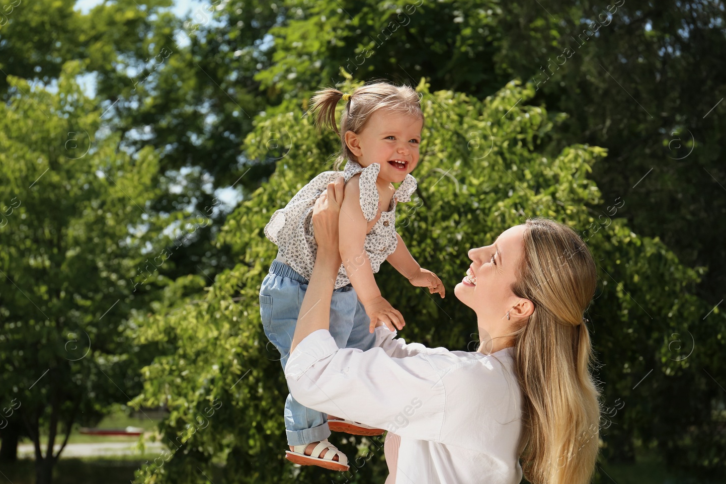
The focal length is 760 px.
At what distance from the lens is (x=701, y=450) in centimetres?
887

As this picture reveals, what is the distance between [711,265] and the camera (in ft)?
26.9

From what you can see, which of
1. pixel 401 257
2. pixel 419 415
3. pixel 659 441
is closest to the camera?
pixel 419 415

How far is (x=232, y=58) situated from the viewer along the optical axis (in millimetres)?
12737

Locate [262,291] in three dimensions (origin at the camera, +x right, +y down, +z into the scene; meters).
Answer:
(-0.30, 0.14, 2.25)

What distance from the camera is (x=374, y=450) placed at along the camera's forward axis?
18.1 ft

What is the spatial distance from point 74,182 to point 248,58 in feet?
10.5

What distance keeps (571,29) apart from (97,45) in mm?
11052

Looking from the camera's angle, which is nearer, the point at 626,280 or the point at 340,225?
the point at 340,225

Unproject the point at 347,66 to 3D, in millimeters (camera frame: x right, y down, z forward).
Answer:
(-160, -1811, 7839)

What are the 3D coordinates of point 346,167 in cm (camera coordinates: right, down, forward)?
(-5, -22, 226)

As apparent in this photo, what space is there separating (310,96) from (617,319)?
320 cm

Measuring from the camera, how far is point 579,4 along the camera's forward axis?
25.6ft

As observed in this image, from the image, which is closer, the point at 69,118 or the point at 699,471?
the point at 699,471

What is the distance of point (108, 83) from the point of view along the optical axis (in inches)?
609

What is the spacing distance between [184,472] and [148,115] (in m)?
9.92

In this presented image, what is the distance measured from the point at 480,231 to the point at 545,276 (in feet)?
11.7

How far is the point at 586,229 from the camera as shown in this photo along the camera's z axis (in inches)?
218

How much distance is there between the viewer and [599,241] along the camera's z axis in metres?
5.63

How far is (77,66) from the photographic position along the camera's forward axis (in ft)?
36.7

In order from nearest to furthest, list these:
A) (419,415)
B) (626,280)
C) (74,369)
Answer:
1. (419,415)
2. (626,280)
3. (74,369)

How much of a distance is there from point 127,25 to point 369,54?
40.5ft

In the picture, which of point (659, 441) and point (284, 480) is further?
point (659, 441)
